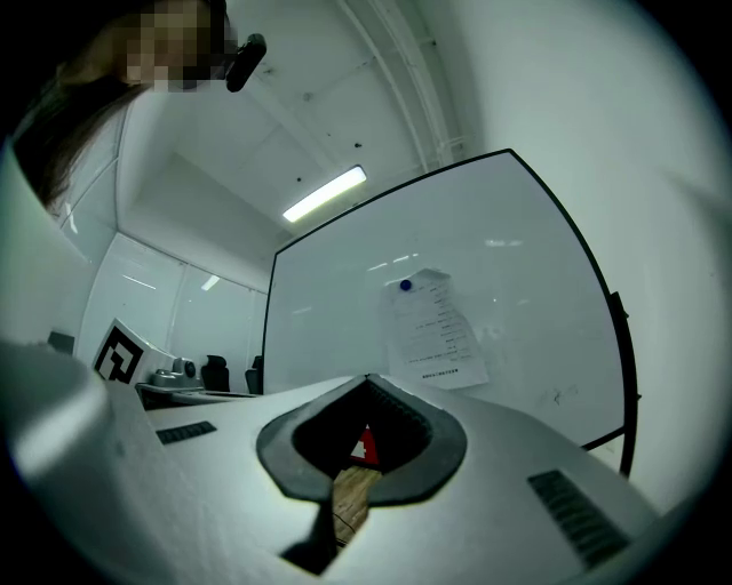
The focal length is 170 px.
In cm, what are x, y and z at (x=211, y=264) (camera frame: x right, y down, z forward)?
(-240.0, -40.1, 210.6)

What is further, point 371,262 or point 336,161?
point 336,161

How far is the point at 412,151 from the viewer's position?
199.6 centimetres

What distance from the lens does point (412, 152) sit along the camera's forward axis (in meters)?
2.008

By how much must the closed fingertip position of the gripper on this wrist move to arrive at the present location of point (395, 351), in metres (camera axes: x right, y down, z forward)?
(0.077, 0.100, 0.311)

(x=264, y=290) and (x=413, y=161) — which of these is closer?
(x=413, y=161)

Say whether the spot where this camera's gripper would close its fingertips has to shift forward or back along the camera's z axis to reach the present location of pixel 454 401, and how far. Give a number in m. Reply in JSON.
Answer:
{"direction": "back", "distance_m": 0.040}

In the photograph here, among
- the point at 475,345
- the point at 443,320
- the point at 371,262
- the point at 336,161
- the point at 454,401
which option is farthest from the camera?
the point at 336,161

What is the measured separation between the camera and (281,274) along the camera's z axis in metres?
0.802

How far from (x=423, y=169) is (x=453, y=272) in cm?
260.6

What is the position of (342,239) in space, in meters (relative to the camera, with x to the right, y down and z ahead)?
(-0.097, -0.200, 0.655)

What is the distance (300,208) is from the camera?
202.0 cm

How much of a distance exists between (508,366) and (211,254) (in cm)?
333.3

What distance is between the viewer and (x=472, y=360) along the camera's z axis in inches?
12.71

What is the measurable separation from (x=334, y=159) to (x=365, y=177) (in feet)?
2.726

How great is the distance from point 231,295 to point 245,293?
261 mm

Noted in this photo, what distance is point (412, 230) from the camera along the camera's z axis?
20.14 inches

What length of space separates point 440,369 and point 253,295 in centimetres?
327.1

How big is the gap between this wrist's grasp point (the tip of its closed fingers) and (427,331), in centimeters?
33.0

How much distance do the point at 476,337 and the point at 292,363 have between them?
1.977 ft

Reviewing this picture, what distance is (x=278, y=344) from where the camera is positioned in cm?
66.0

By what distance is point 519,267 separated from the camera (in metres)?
0.329

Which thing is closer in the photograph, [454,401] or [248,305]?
[454,401]

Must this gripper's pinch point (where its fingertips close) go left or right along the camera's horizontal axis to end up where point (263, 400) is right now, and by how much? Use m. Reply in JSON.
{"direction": "left", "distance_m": 0.041}

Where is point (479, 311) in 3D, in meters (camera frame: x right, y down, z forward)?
(0.256, 0.048, 0.352)

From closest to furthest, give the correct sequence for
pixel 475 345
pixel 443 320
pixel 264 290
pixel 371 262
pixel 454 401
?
1. pixel 454 401
2. pixel 475 345
3. pixel 443 320
4. pixel 371 262
5. pixel 264 290

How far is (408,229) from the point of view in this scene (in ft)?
1.702
